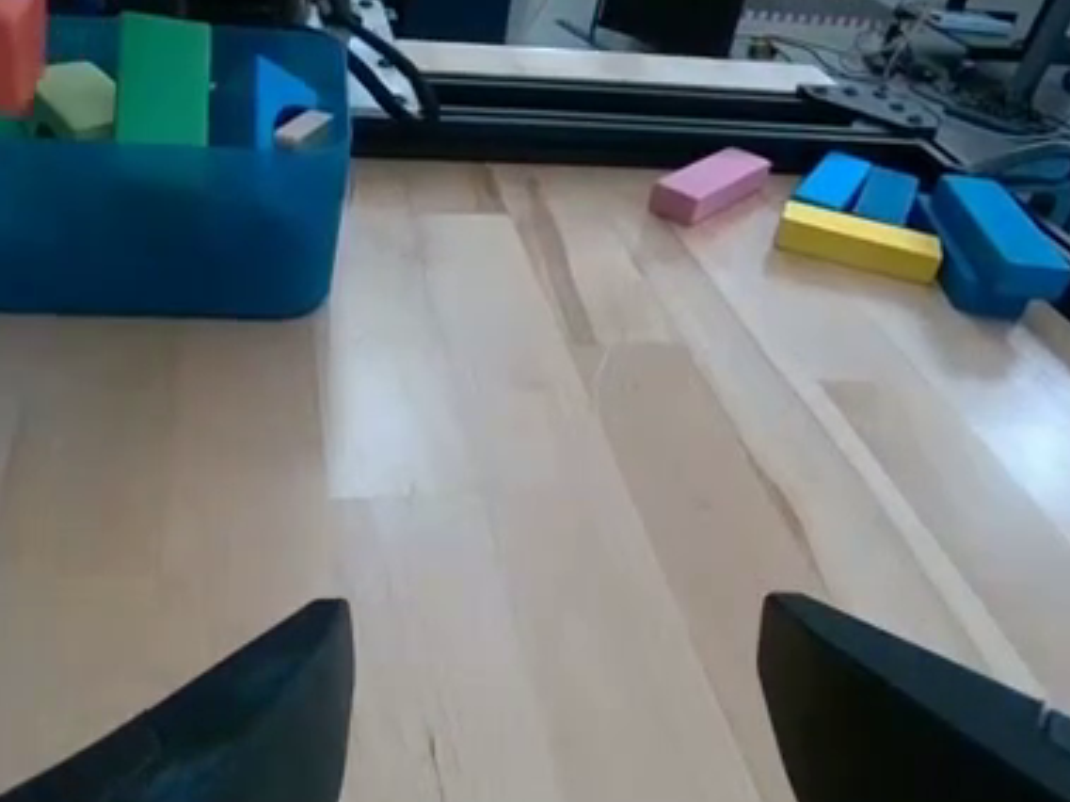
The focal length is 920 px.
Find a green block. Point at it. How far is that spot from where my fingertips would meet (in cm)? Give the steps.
Where the fingertips would meet: pixel (547, 642), depth ~ 10.9 cm
Green block: pixel (165, 46), depth ~ 30.4 cm
Forward = object depth - fingertip depth = 30.4 - 10.9 = 19.5 cm
Right of the fingertips ~ -10.9 cm
Down from the fingertips ~ -16.6 cm
Distance = sqrt(forward**2 + right**2 + down**2) = sqrt(19.5**2 + (-10.9)**2 + (-16.6)**2) = 27.8 cm
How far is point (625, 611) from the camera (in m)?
0.251
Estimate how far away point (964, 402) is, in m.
0.348
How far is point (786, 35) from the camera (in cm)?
361.9
